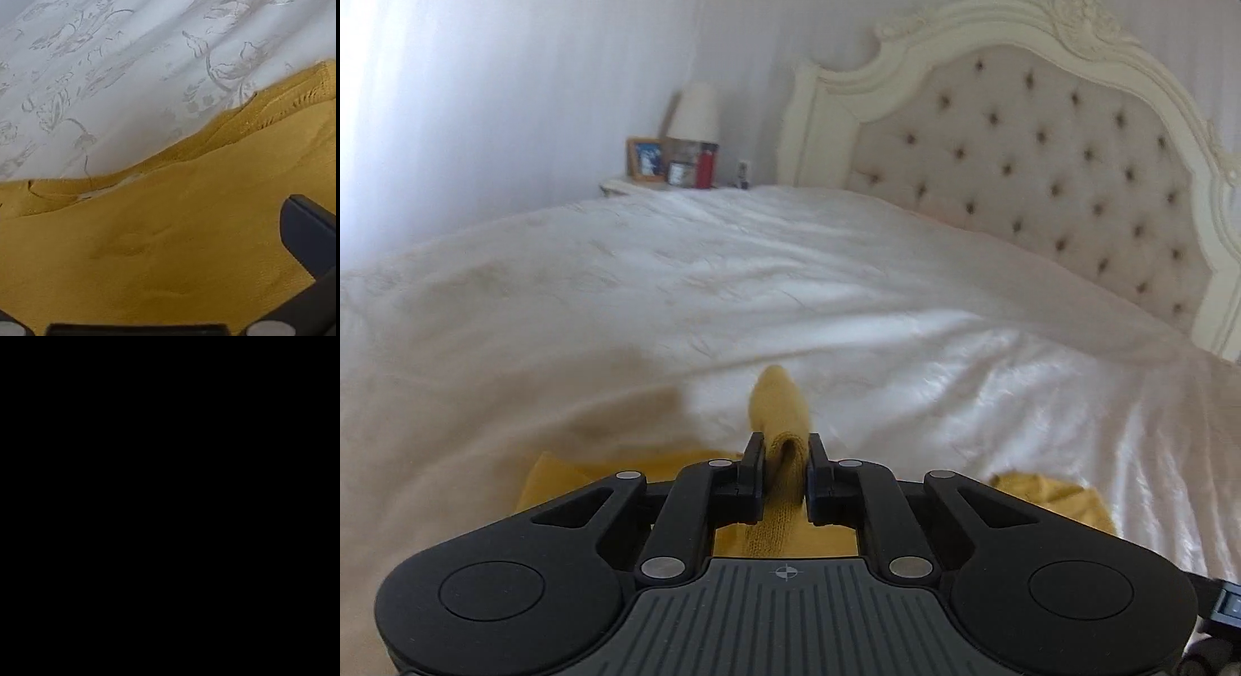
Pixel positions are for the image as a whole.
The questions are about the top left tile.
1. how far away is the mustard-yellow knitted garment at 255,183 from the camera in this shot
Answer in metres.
Approximately 0.217 m.
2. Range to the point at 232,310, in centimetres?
About 17.3 cm from the camera.
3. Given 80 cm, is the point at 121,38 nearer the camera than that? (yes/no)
yes
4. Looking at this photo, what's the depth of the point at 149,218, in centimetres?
24.4 cm, roughly.
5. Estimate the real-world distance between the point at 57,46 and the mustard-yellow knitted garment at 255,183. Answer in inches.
Estimated: 17.7 in.
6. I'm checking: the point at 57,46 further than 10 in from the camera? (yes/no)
yes
